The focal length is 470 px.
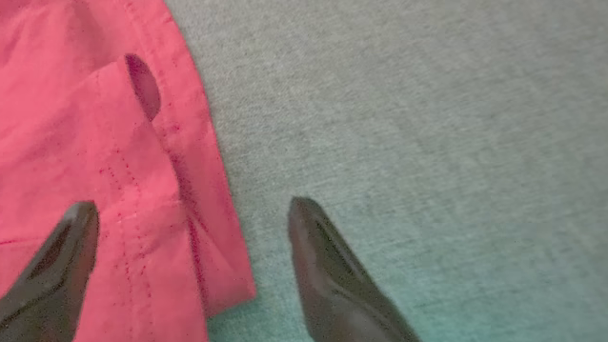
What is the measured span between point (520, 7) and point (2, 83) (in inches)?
7.43

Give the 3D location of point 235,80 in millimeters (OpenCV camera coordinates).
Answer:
(-23, -32, 163)

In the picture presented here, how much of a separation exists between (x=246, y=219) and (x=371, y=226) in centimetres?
3.3

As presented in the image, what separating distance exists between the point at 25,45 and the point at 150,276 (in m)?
0.117

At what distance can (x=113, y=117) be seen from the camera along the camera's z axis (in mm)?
125

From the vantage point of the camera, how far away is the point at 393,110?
15.3cm

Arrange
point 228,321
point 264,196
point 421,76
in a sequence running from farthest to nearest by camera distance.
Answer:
point 421,76 > point 264,196 > point 228,321

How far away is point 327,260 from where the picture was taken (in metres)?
0.092

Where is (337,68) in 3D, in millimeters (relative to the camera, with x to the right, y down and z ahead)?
(11, -34, 165)

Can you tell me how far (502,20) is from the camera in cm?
17.5

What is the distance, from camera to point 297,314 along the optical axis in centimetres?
11.8

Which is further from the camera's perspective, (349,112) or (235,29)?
(235,29)

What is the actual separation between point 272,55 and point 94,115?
70 millimetres

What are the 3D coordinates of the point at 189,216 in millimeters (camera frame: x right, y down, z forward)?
(-29, 12, 119)

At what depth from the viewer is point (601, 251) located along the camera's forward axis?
0.420ft

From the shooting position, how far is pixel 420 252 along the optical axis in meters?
0.127

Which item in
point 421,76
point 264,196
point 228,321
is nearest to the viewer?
point 228,321

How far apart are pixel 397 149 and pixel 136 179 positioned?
0.245 ft

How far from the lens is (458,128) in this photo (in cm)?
14.9

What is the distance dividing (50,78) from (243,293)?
4.20 inches

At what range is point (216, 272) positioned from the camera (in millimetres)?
114

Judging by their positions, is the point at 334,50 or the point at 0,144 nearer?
the point at 0,144

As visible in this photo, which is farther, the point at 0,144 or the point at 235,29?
the point at 235,29
